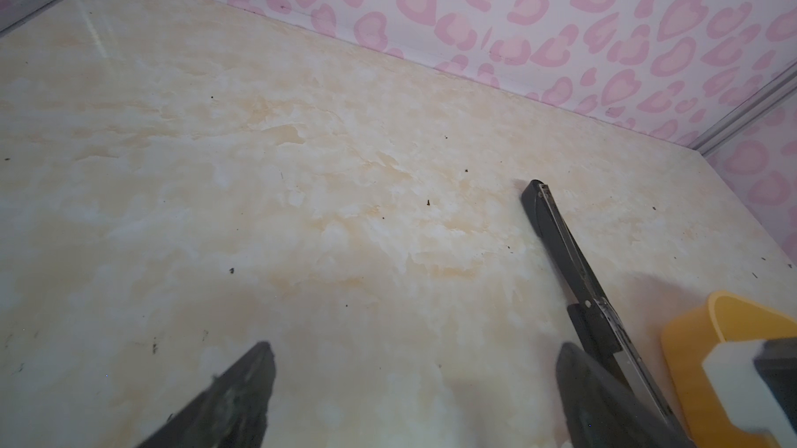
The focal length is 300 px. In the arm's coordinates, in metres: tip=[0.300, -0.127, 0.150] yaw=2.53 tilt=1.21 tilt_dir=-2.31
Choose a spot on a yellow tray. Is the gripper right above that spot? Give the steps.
Yellow tray: at (730, 318)
Where the gripper would land: (339, 417)
Error right in the image ≈ 0.390 m
Error up in the image ≈ 0.084 m
Image right, in the arm's axes = (cos(yaw), sin(yaw)) = (cos(2.53), sin(2.53)) = (-0.819, 0.574)
Image up, in the arm's axes = (-sin(yaw), cos(yaw)) = (-0.574, -0.819)
Move = error right × image right + error up × image up = 0.390 × (-0.819, 0.574) + 0.084 × (-0.574, -0.819) = (-0.368, 0.155) m
Goal = tip + move = (0.300, -0.127) + (-0.368, 0.155) = (-0.068, 0.028) m
Distance to move = √((-0.368)² + 0.155²) = 0.399 m
Lined up (within 0.02 m)? 0.399 ≥ 0.02, so no
